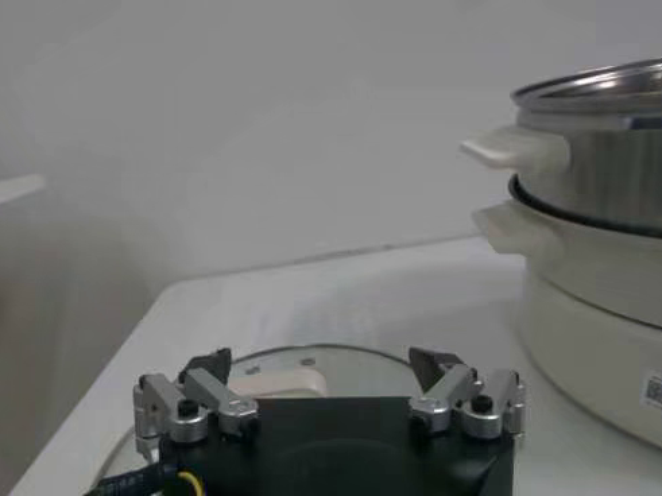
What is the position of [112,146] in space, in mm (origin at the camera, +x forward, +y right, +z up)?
(631, -322, 150)

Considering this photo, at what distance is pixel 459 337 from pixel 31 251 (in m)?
0.666

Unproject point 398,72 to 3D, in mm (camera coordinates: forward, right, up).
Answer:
(604, 88, 234)

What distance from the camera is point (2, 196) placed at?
468 mm

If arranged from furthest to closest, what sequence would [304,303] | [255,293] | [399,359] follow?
[255,293] > [304,303] > [399,359]

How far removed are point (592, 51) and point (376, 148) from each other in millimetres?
296

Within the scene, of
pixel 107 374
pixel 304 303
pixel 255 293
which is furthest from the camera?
pixel 255 293

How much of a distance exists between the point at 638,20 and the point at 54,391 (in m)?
1.075

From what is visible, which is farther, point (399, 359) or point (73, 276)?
point (73, 276)

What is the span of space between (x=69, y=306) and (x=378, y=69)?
0.624 meters

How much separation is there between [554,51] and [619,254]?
441 millimetres

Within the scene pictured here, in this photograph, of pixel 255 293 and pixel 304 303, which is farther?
pixel 255 293

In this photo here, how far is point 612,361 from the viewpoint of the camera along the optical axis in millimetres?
286

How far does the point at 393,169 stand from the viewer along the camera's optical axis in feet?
2.134

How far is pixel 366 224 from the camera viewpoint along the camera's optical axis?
2.231 feet

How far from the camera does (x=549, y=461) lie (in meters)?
0.290

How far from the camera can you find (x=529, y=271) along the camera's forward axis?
0.360 metres

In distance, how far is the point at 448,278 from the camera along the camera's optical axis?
0.568 metres

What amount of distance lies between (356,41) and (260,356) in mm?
419

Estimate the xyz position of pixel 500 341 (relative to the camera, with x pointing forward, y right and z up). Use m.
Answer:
(0.423, 0.156, -0.087)

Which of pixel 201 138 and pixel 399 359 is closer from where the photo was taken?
pixel 399 359

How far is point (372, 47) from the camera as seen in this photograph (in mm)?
593

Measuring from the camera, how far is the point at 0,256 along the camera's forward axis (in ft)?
2.258
